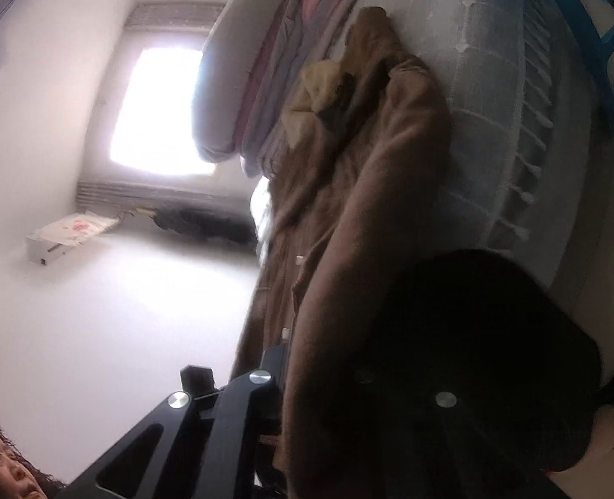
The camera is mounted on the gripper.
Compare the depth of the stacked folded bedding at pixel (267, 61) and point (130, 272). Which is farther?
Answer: point (130, 272)
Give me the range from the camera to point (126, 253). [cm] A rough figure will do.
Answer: around 199 cm
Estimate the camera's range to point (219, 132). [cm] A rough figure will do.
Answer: around 93 cm
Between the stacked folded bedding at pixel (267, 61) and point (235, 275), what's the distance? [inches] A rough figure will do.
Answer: around 72 in
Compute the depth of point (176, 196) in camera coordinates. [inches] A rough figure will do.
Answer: around 100 in
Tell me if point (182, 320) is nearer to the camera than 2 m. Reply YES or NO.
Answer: YES
